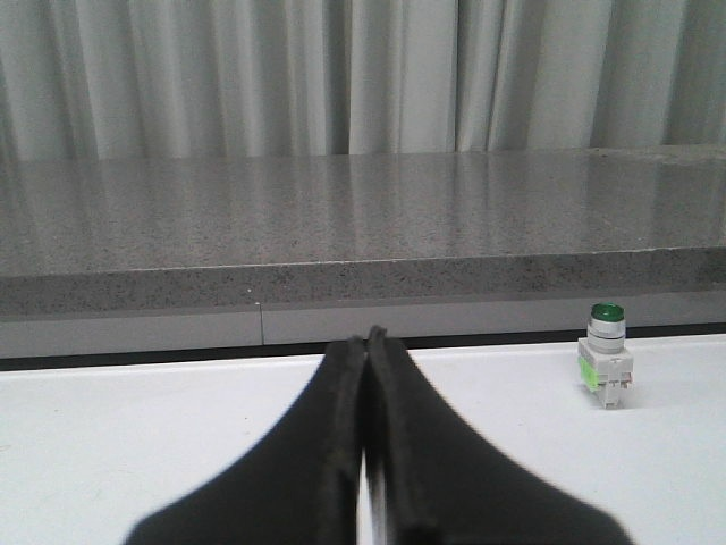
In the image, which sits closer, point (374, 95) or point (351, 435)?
point (351, 435)

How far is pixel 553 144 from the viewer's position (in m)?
1.199

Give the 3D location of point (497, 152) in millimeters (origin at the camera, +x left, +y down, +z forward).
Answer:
(-271, -192, 1130)

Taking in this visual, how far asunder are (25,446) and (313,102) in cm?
82.0

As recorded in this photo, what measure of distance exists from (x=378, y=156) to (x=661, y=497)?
2.740 ft

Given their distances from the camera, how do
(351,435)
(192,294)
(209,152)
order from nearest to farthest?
(351,435)
(192,294)
(209,152)

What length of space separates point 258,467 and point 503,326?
1.683 ft

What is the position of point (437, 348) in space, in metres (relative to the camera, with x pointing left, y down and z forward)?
(-0.074, 0.101, 0.560)

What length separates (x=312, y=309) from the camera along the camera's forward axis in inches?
21.14

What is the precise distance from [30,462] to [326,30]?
2.865 ft

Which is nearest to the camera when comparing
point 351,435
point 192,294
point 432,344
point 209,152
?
point 351,435

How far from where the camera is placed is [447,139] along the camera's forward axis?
1124 mm

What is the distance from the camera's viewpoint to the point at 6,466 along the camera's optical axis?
1.320ft

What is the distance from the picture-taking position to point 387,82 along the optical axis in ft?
3.665

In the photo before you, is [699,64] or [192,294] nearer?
[192,294]

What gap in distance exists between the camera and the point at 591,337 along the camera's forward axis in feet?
1.469

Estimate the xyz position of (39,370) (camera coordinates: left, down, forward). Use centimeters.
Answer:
(30.7, 11.6, 52.9)

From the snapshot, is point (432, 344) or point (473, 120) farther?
point (473, 120)

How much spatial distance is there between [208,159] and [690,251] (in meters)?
0.851

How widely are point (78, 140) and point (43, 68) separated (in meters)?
0.141

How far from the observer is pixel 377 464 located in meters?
0.095

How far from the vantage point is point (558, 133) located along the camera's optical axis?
46.68 inches

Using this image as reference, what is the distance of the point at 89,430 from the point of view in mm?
439
